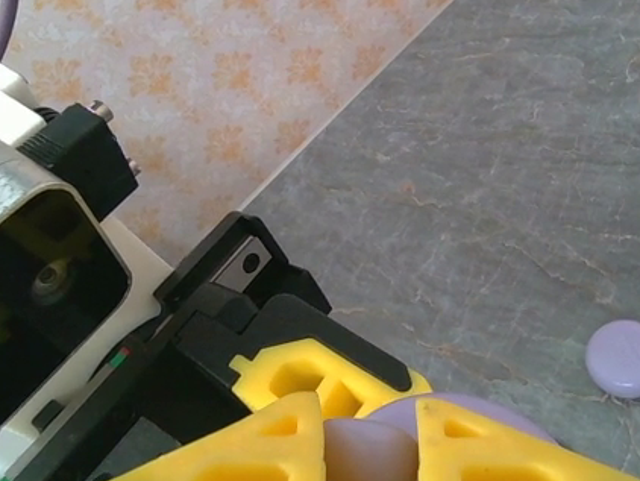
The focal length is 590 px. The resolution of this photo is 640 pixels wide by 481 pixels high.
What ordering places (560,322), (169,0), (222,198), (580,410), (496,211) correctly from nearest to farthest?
(580,410) → (560,322) → (496,211) → (169,0) → (222,198)

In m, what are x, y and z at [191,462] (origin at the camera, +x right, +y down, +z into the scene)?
(-0.015, 0.026, 0.074)

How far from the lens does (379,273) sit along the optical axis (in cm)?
53.5

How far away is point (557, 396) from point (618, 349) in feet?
0.175

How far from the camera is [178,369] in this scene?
15.0 cm

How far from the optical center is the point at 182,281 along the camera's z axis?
162mm

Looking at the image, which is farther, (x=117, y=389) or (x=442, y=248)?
(x=442, y=248)

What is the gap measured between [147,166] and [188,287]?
1.952ft

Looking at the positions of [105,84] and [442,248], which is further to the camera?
[105,84]

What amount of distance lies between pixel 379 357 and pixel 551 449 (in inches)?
2.46

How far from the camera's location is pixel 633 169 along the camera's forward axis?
17.28 inches

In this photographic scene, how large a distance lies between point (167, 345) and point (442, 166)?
452mm

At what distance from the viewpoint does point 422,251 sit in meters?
0.520

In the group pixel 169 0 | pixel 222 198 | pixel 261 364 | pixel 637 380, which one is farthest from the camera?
pixel 222 198

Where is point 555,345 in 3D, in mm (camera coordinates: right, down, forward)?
(165, 74, 406)

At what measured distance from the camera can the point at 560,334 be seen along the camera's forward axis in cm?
40.8

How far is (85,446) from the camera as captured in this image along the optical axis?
138 mm

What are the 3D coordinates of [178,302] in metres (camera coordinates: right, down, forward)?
(-0.037, 0.016, 0.161)

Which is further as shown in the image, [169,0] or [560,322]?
[169,0]

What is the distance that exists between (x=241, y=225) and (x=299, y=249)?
446 mm

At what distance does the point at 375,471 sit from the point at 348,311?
1.490ft

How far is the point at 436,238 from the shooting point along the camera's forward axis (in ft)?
1.703

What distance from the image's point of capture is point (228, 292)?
0.150 m
